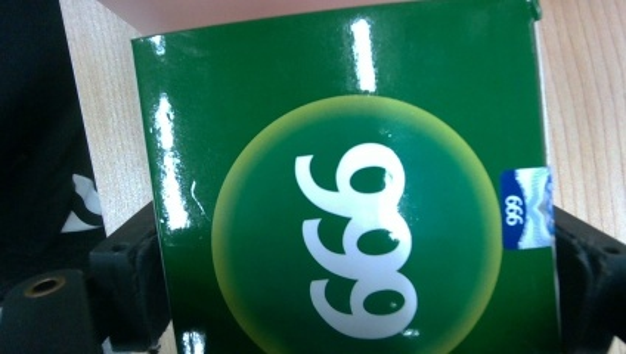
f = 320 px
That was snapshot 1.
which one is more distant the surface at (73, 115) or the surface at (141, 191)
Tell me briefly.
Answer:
the surface at (73, 115)
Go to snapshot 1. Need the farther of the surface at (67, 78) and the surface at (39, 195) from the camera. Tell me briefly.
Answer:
That's the surface at (39, 195).
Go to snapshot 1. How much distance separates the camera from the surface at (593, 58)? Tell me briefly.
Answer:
The surface at (593, 58) sits about 0.136m away.
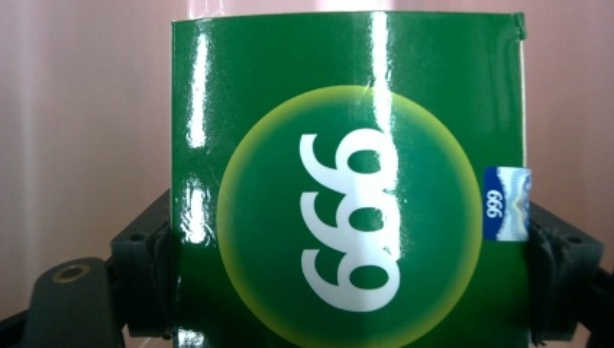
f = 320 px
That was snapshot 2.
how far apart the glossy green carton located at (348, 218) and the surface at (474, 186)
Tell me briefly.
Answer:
My estimate is 0.028m.
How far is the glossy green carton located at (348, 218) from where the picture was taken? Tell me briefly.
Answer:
0.067m, roughly.
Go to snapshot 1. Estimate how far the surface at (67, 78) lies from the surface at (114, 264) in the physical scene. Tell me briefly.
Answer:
Somewhere around 0.157m.
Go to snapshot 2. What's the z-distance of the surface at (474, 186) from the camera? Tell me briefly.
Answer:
0.067m from the camera.
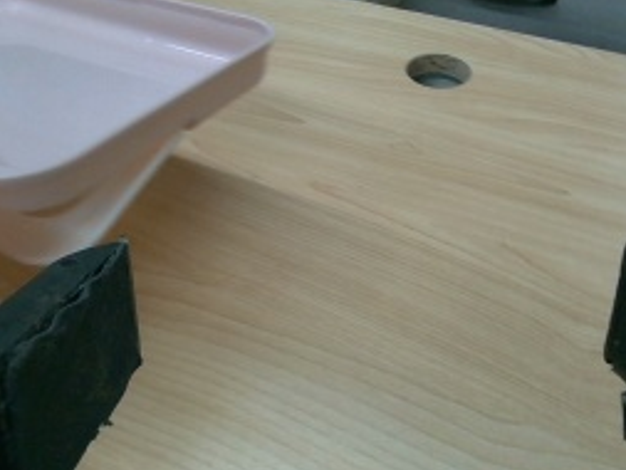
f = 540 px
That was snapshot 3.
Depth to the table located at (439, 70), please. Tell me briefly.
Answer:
Depth: 0.419m.
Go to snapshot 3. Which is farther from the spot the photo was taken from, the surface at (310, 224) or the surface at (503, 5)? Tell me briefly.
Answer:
That would be the surface at (503, 5).
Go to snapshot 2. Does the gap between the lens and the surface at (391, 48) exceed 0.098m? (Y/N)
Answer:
N
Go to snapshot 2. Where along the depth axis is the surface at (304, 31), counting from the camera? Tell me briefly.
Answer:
0.066m.
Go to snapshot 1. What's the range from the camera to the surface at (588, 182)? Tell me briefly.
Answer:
0.139m, roughly.
